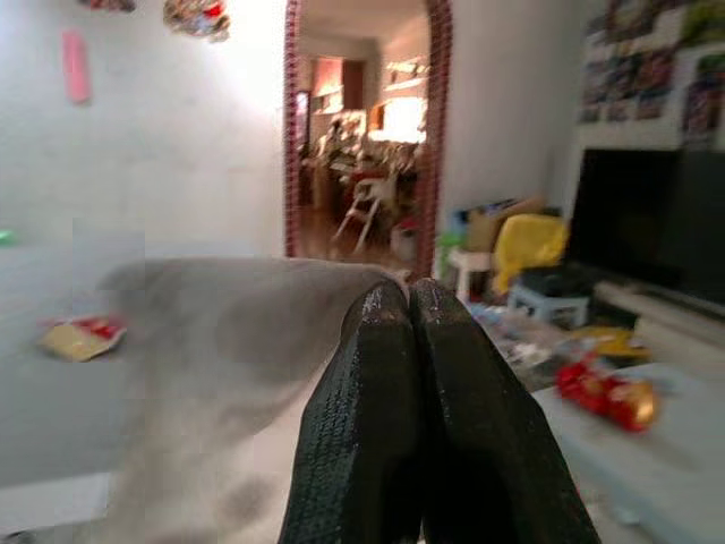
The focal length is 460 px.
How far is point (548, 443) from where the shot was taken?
0.203ft

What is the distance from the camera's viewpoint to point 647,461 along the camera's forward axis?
803 millimetres

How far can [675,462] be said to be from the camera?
80.4cm

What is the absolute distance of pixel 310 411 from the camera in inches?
2.52

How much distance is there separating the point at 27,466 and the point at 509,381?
0.45m

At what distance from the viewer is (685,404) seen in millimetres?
973

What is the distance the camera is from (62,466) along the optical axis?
0.37 m

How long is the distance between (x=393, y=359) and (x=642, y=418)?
0.98 meters

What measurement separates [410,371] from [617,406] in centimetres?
96.5

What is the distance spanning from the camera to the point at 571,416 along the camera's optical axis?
91.0 cm

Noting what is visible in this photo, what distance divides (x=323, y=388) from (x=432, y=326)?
0.02 meters

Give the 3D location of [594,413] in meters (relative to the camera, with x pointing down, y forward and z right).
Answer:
(0.293, 0.918, 0.468)

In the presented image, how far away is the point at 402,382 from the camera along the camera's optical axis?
63 millimetres

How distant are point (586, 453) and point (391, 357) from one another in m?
0.91

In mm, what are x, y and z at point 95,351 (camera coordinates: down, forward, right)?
(102, 550, -318)

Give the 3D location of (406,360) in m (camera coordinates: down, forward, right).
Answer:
(0.014, 0.067, 0.007)

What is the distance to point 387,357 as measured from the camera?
6.6 centimetres
